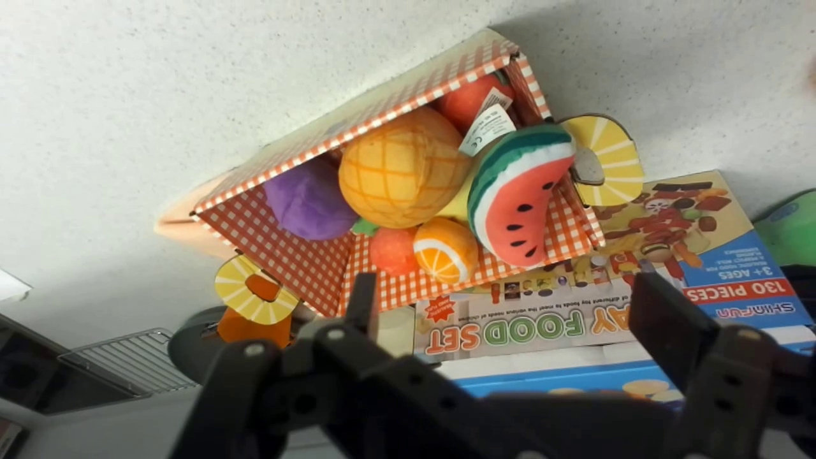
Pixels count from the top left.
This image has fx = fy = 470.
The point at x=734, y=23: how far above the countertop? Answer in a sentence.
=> It's 0 millimetres up.
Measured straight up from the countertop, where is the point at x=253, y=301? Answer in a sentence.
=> Its height is 116 millimetres.
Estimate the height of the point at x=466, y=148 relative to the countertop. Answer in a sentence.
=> It's 98 millimetres up.
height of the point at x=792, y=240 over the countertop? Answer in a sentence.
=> Its height is 44 millimetres.
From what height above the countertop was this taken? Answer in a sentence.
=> It's 346 millimetres up.
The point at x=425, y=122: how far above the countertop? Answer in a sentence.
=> It's 90 millimetres up.
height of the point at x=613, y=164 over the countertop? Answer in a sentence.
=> Its height is 115 millimetres.
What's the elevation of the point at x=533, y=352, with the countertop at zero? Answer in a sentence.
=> It's 162 millimetres up.
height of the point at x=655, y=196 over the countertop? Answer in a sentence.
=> It's 22 millimetres up.
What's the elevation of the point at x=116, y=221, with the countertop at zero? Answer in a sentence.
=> It's 0 millimetres up.
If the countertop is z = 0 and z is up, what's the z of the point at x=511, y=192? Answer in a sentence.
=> Its height is 130 millimetres.
